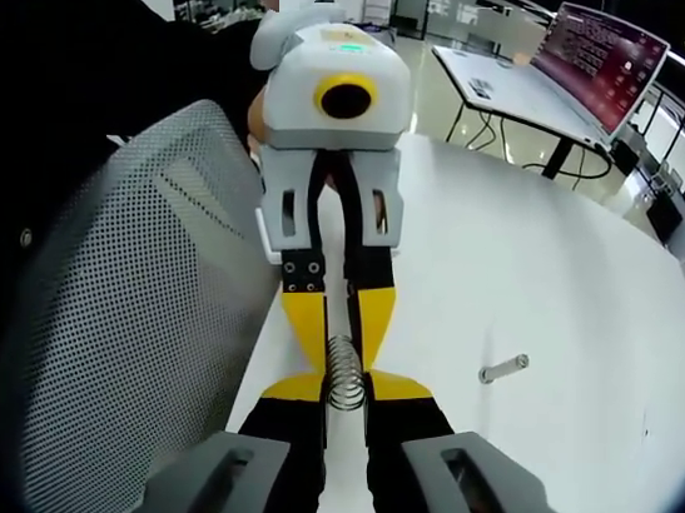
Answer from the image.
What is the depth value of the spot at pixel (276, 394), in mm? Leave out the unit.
84

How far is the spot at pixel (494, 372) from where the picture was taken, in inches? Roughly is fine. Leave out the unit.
7

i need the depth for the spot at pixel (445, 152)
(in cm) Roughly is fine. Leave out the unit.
40

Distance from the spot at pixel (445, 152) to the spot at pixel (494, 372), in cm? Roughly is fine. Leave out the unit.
36

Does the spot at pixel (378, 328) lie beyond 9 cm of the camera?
Yes

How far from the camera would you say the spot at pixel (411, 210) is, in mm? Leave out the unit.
317

